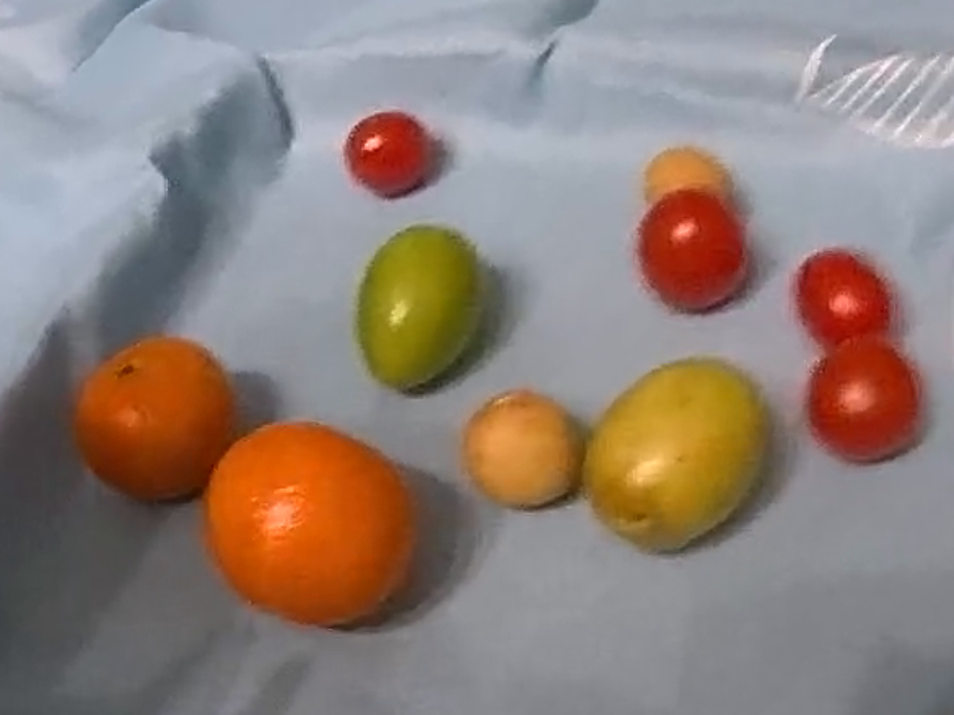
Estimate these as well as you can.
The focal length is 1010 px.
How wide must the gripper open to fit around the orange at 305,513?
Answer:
Approximately 4.6 centimeters.
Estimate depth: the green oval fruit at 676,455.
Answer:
Approximately 19.9 centimeters.
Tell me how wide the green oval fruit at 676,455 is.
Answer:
Approximately 4.3 centimeters.
